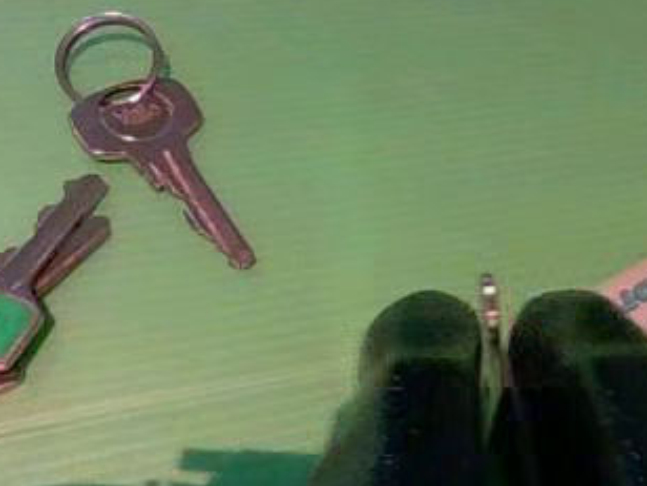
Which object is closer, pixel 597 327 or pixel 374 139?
pixel 597 327

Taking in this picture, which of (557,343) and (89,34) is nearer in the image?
(557,343)

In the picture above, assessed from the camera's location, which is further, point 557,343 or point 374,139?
point 374,139

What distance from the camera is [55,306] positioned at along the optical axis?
16.6 centimetres

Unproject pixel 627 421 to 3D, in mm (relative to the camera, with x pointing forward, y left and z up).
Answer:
(66, -25, -15)

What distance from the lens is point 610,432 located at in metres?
0.066

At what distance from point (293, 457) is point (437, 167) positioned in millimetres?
72

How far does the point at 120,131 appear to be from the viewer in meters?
0.187

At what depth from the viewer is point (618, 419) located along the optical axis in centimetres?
6.7

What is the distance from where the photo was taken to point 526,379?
0.284 feet

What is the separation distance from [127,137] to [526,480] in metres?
0.128

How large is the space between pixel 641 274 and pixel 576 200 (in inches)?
1.35

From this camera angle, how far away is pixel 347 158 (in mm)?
186

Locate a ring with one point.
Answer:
(72, 36)

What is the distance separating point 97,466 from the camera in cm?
15.0

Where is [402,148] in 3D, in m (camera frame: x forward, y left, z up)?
(0.188, -0.018, 0.021)

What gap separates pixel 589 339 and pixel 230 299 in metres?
0.099

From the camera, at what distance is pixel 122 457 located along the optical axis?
0.150 metres
